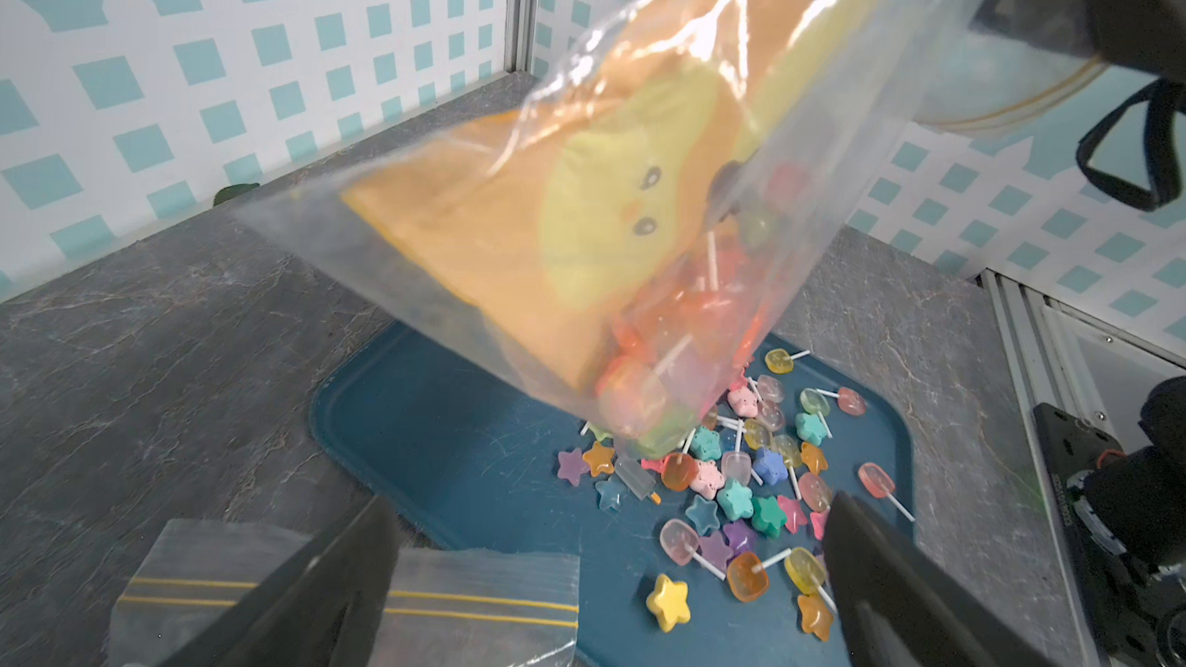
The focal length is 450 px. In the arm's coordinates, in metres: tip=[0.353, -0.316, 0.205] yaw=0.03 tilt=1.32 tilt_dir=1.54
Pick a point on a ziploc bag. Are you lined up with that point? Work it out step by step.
Ziploc bag: pixel (482, 612)
Going straight down, the gripper lands at: (540, 662)
Gap right in the image ~ -0.027 m
Gap up in the image ~ 0.015 m
Image right, in the arm's axes = (cos(yaw), sin(yaw)) = (cos(0.03), sin(0.03)) = (1.000, 0.030)
Image up, in the arm's axes = (-sin(yaw), cos(yaw)) = (-0.030, 1.000)
Move = gap right * image right + gap up * image up = -0.027 * (1.000, 0.030) + 0.015 * (-0.030, 1.000) = (-0.027, 0.014) m
Target = tip + move = (0.353, -0.316) + (-0.027, 0.014) = (0.326, -0.302) m
Distance to move = sqrt((-0.027)**2 + 0.014**2) = 0.030 m
Lined up (within 0.02 m)? 0.030 >= 0.02, so no
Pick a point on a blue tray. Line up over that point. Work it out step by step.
Blue tray: pixel (437, 433)
Going straight down, the gripper lands at: (540, 662)
Gap right in the image ~ -0.075 m
Gap up in the image ~ 0.116 m
Image right, in the arm's axes = (cos(yaw), sin(yaw)) = (cos(0.03), sin(0.03)) = (1.000, 0.030)
Image up, in the arm's axes = (-sin(yaw), cos(yaw)) = (-0.030, 1.000)
Move = gap right * image right + gap up * image up = -0.075 * (1.000, 0.030) + 0.116 * (-0.030, 1.000) = (-0.078, 0.114) m
Target = tip + move = (0.353, -0.316) + (-0.078, 0.114) = (0.275, -0.202) m
Distance to move = sqrt((-0.078)**2 + 0.114**2) = 0.138 m
Already lined up (within 0.02 m)? 0.138 >= 0.02, so no
